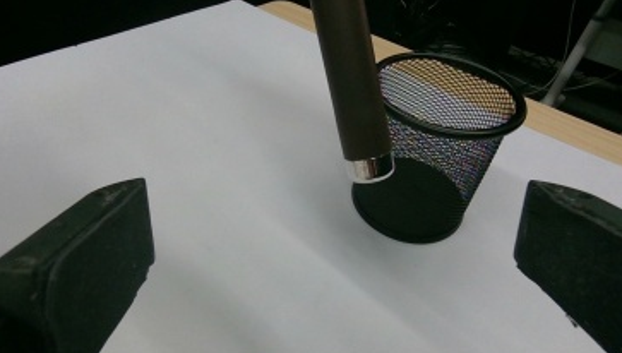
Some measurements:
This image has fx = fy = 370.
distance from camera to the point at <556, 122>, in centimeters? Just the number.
40.7
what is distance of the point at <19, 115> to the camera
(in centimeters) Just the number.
32.7
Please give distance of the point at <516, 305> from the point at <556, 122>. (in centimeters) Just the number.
26.5
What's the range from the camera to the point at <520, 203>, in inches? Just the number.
11.5
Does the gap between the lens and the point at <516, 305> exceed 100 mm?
yes
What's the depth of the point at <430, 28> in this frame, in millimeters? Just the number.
1960
